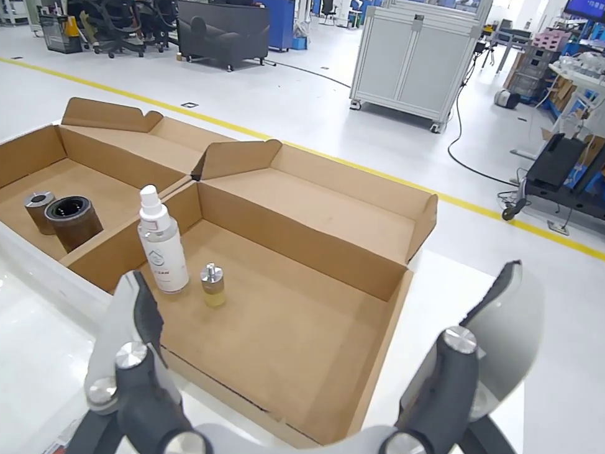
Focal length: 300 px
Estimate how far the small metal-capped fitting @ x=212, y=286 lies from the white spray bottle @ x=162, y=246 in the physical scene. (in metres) 0.067 m
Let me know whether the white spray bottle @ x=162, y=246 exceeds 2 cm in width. yes
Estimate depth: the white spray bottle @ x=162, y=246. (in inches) 12.3 in
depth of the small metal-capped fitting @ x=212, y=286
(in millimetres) 335 mm
